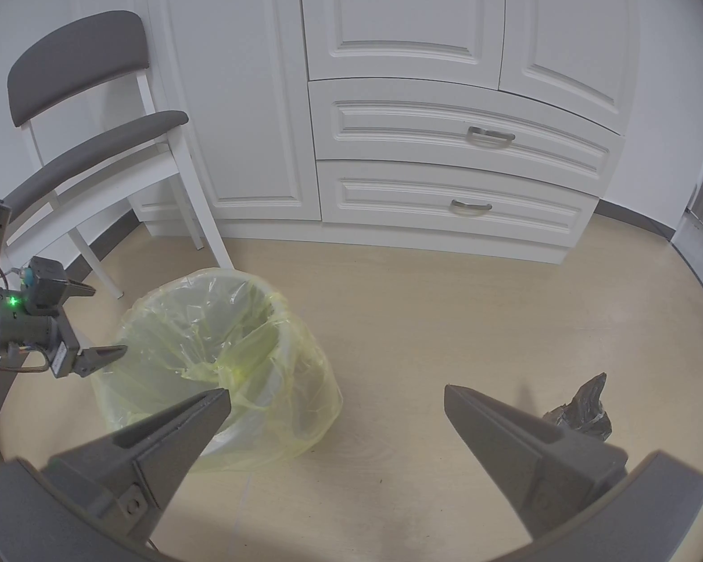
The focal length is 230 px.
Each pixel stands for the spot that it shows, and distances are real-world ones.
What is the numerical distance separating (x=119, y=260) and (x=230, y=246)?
54.3cm

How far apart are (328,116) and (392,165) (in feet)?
0.599

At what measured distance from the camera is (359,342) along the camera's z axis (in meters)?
0.475

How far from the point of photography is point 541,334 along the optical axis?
46.9 cm

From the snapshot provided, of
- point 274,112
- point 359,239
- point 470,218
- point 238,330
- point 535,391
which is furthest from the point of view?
point 359,239

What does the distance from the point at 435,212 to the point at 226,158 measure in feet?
1.911

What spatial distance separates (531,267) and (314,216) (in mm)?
690

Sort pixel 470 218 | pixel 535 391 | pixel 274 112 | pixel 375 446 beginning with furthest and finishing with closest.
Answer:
pixel 470 218 → pixel 274 112 → pixel 535 391 → pixel 375 446

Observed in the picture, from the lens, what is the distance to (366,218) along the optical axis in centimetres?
62.6

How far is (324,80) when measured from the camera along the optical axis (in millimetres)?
384

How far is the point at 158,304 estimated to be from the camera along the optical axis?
0.791 ft

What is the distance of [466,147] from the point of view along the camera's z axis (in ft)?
1.466

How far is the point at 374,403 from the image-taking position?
385mm

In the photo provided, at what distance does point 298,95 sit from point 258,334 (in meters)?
0.495

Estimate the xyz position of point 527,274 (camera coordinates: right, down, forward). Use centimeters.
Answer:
(53.1, -1.6, 61.0)

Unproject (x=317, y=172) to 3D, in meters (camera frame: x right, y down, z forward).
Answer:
(-0.082, -0.272, 0.543)

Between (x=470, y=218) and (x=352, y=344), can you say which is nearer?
(x=352, y=344)

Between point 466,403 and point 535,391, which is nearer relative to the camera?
point 466,403

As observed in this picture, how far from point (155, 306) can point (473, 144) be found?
2.153ft

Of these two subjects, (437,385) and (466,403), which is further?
(437,385)

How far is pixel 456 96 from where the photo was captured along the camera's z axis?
0.375 metres

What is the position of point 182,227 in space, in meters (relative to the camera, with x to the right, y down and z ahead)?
(-0.639, -0.202, 0.733)

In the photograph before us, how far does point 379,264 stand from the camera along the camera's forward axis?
64.5cm
